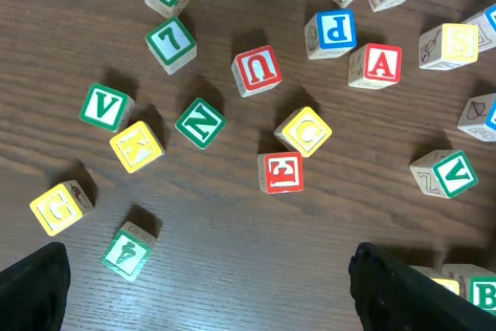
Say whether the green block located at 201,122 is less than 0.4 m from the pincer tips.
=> Yes
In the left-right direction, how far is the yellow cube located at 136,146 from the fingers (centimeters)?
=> Should be 5.3 cm to the left.
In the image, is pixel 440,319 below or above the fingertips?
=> In the image, pixel 440,319 is below the fingertips.
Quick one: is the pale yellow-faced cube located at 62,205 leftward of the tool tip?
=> Yes
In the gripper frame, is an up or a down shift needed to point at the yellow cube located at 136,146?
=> To aim directly at the yellow cube located at 136,146, the end effector must shift, in its own frame, down.
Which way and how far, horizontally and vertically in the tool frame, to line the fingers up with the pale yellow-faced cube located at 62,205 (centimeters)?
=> Move the gripper 10.8 cm to the left and 8.2 cm down.
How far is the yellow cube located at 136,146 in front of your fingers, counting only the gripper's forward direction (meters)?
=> 0.159 m or so.
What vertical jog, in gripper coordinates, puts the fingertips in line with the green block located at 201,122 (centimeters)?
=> In the gripper frame, the vertical correction needed to align with the green block located at 201,122 is 2.8 cm down.
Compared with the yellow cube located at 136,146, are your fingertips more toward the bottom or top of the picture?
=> The fingertips are nearer the bottom of the picture than the yellow cube located at 136,146.
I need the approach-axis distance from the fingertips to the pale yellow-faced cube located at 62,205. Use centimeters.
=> Approximately 13.6 cm.
